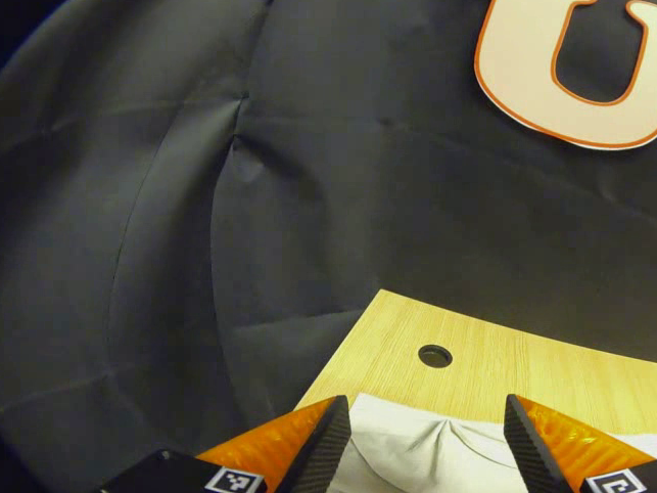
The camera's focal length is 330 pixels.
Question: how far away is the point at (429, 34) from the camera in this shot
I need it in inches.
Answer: 13.5 inches

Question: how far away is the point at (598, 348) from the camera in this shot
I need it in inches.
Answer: 17.0 inches

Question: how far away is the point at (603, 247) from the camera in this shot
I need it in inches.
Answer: 14.0 inches

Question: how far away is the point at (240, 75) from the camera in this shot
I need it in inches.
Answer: 15.7 inches

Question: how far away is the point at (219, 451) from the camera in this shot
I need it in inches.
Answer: 3.6 inches

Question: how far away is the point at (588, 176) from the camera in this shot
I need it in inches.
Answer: 12.8 inches

